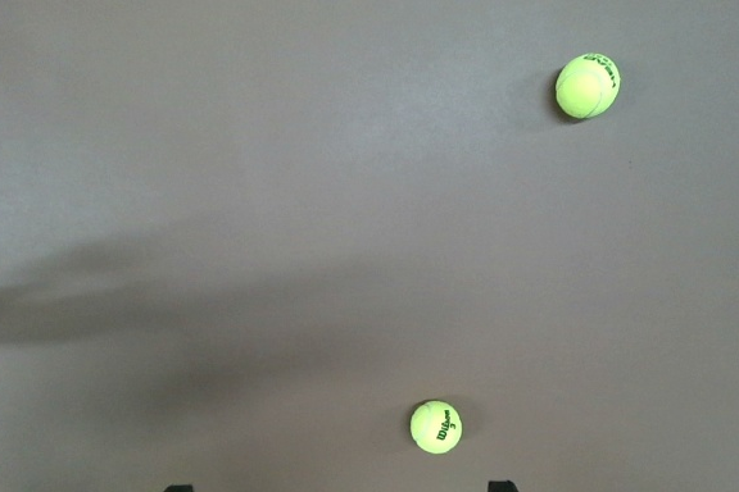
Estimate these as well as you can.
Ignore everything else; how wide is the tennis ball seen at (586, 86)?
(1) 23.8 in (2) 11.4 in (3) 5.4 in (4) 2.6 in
4
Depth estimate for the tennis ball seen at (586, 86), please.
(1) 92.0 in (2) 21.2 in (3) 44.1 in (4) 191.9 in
2
